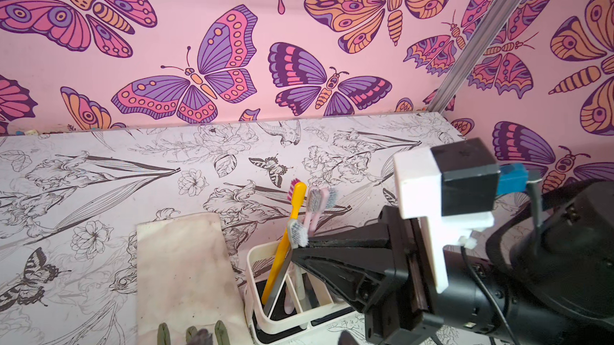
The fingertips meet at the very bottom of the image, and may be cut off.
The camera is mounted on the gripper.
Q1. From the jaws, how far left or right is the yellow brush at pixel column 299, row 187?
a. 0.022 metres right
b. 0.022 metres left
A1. a. 0.022 metres right

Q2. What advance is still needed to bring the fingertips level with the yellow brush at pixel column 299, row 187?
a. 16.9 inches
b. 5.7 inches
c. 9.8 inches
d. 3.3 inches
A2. b. 5.7 inches

